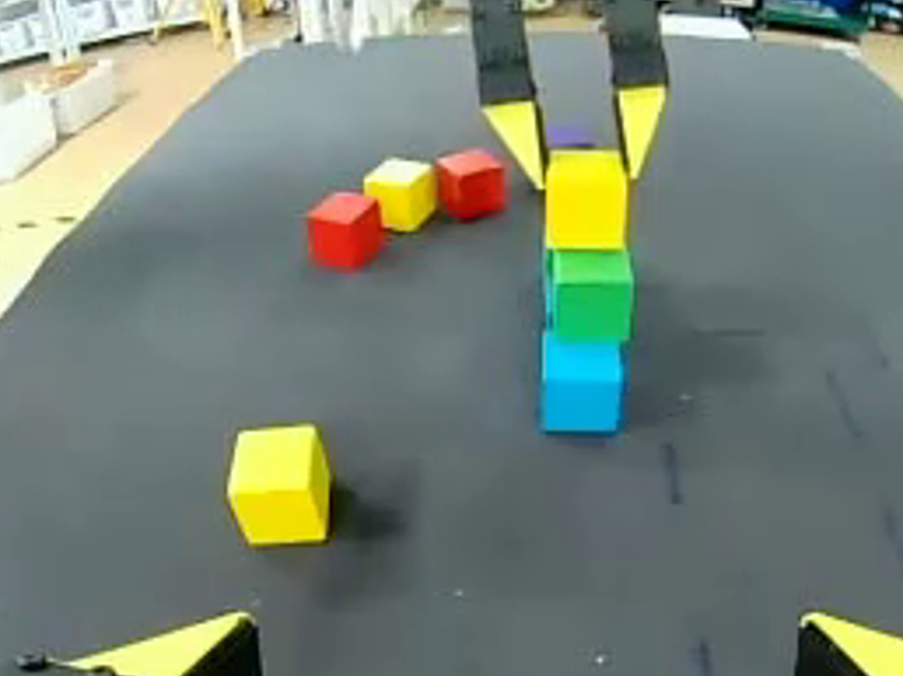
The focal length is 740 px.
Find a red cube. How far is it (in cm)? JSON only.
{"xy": [348, 218], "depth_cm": 37.3}
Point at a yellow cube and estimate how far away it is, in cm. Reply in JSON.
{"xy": [278, 471], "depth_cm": 24.0}
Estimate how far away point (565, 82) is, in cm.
62.1
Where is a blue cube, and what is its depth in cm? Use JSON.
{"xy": [582, 376], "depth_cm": 28.2}
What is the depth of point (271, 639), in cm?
22.2
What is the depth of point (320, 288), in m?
0.375
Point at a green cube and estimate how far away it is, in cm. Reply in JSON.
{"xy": [589, 285], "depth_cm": 27.5}
